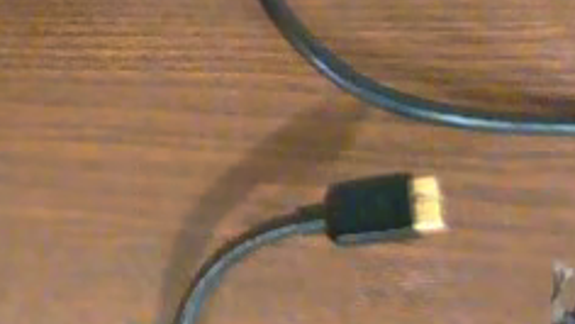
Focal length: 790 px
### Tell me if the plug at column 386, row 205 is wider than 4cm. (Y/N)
N

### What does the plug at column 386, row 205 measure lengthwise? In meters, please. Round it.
0.03

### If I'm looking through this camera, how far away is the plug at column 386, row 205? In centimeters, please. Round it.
20

